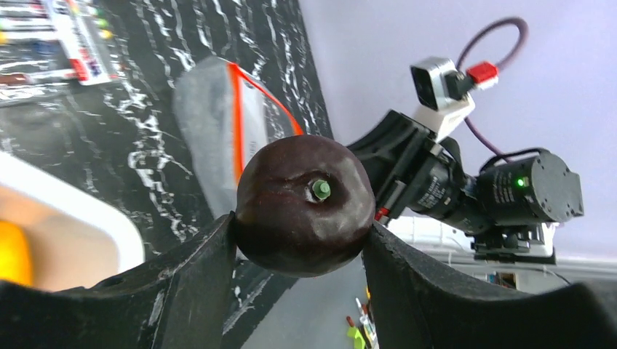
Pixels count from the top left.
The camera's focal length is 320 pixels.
measured depth of the point at (57, 185) (inches):
7.6
distance from camera to the point at (217, 294) (inches):
4.0
far object the point at (160, 185) vs the point at (484, 221):
point at (160, 185)
